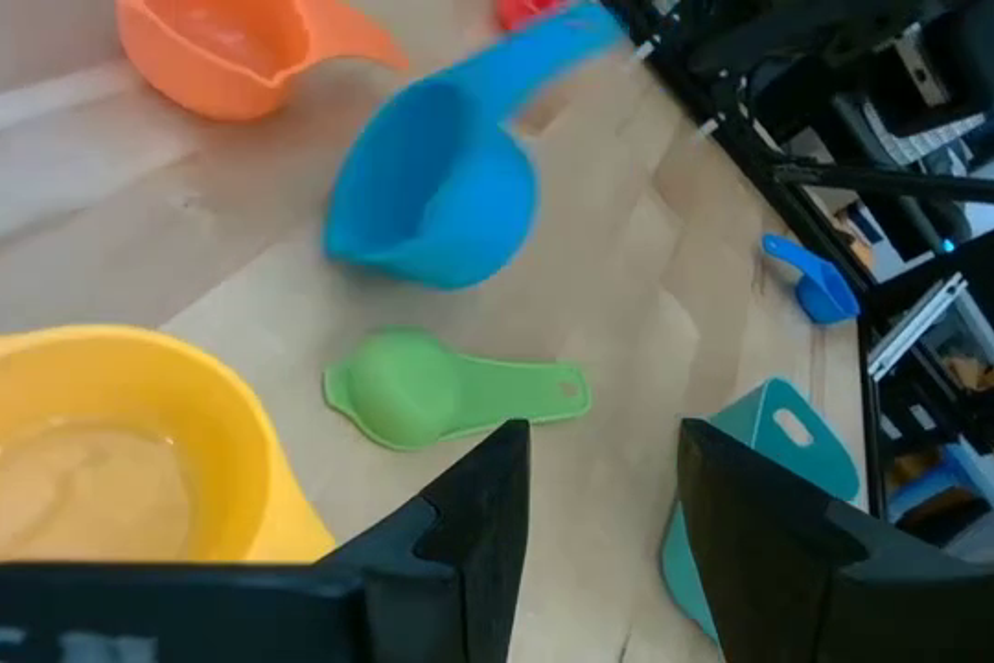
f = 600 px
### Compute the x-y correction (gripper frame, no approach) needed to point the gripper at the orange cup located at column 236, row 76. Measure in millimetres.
The gripper should go 140 mm left and 74 mm up.

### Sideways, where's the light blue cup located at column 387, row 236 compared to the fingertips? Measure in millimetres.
Estimate: 80 mm left.

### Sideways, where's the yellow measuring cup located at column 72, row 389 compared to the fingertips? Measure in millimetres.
Estimate: 143 mm left.

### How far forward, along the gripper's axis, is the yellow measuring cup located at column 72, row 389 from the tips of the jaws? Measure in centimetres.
Roughly 5.3 cm.

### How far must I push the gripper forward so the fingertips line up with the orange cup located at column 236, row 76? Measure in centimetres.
Roughly 17.1 cm ahead of the tips.

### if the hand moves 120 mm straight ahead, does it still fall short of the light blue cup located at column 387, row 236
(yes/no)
Yes

